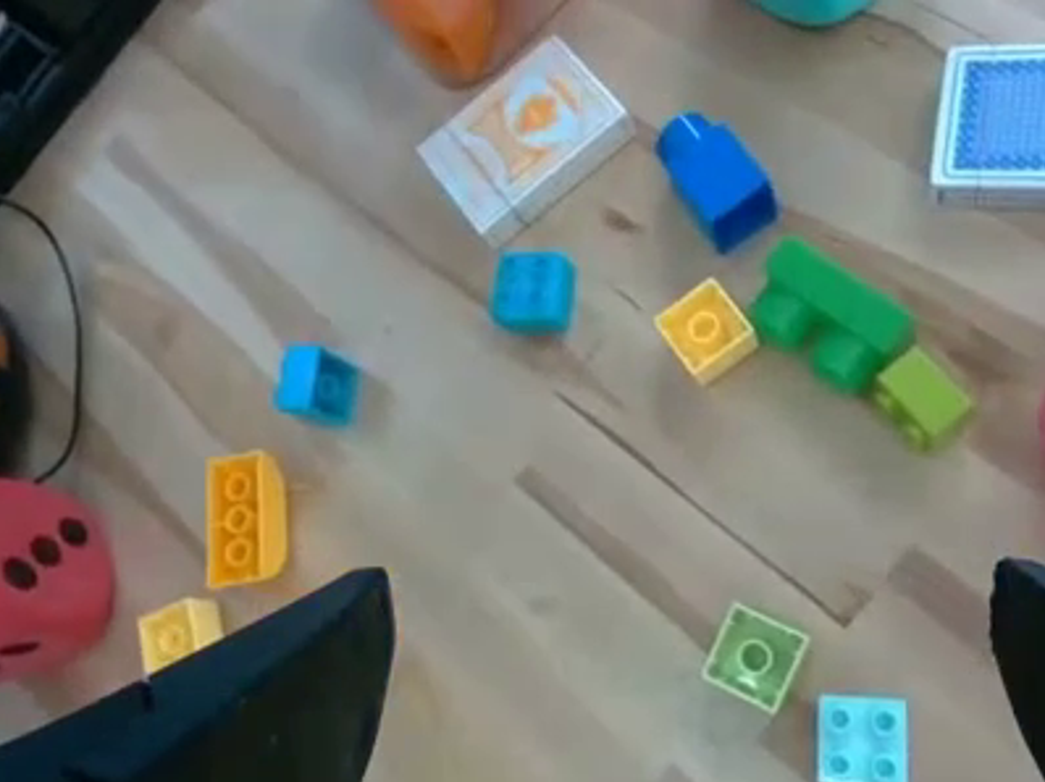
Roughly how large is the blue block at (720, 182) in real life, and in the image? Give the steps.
Actual size ≈ 6.0 cm
Endpoints: (677, 119), (755, 232)
Size in the image = sqrt((755 - 677)^2 + (232 - 119)^2) = 137 px
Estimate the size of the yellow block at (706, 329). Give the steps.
Actual size ≈ 3.7 cm
Endpoints: (683, 299), (734, 367)
Size in the image = sqrt((734 - 683)^2 + (367 - 299)^2) = 85 px
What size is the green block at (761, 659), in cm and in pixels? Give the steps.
Actual size ≈ 3.2 cm
Endpoints: (718, 638), (793, 676)
Size in the image = sqrt((793 - 718)^2 + (676 - 638)^2) = 84 px
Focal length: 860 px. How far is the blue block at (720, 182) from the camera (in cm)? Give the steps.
Depth = focal length * actual size / size in the image = 860 * 6.0 / 137 = 37.7 cm
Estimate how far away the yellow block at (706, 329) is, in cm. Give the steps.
Depth = focal length * actual size / size in the image = 860 * 3.7 / 85 = 37.4 cm
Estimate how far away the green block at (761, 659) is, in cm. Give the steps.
Depth = focal length * actual size / size in the image = 860 * 3.2 / 84 = 32.8 cm
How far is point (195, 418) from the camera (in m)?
0.460
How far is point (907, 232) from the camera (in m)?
0.369
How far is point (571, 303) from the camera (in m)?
0.407
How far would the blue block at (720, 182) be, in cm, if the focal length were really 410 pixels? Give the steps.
Depth = focal length * actual size / size in the image = 410 * 6.0 / 137 = 18.0 cm
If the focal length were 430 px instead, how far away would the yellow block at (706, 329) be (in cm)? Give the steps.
Depth = focal length * actual size / size in the image = 430 * 3.7 / 85 = 18.7 cm
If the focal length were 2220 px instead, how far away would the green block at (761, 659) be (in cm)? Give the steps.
Depth = focal length * actual size / size in the image = 2220 * 3.2 / 84 = 84.6 cm
